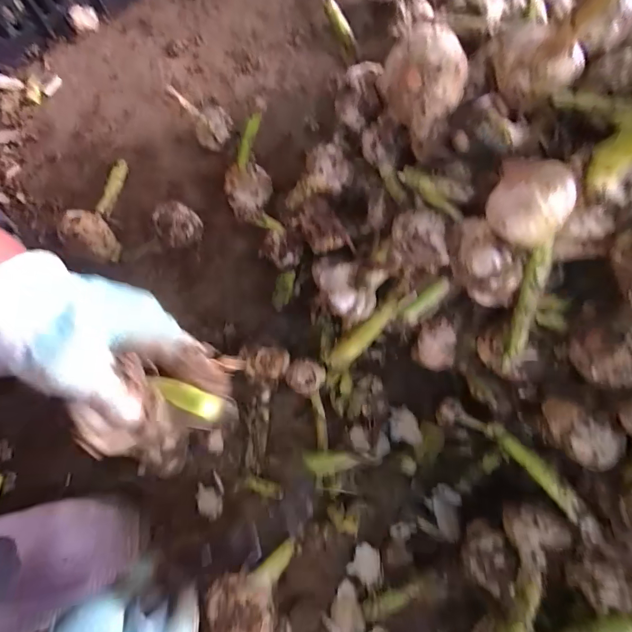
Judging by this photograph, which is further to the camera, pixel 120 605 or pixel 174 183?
pixel 174 183

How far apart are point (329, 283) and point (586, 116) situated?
0.198 m

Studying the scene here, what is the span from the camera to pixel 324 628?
333 mm

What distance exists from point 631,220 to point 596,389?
0.112 metres

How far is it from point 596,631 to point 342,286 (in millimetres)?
302

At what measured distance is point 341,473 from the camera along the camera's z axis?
0.364 meters

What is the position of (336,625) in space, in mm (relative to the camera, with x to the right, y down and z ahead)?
(18, 267, 332)

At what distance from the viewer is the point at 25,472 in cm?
38.2

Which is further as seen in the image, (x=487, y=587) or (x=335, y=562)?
(x=335, y=562)

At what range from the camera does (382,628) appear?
332 mm

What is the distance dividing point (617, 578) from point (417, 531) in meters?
0.151

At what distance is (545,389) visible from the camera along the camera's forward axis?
28.1 centimetres

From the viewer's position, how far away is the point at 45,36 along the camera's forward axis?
1.524ft

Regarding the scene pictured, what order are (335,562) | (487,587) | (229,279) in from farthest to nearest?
(229,279), (335,562), (487,587)

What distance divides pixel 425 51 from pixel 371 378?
0.883ft

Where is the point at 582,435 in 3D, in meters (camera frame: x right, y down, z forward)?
(0.176, 0.079, 0.254)

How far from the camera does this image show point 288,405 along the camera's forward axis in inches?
15.12

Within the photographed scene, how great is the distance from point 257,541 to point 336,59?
0.548 m

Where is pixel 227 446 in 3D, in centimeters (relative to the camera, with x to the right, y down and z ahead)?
(-8.5, 12.6, 37.0)

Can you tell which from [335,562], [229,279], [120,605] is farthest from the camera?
[229,279]

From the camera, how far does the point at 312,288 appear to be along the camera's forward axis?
0.405 meters

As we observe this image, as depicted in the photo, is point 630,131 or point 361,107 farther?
point 361,107

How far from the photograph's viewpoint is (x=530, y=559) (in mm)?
297
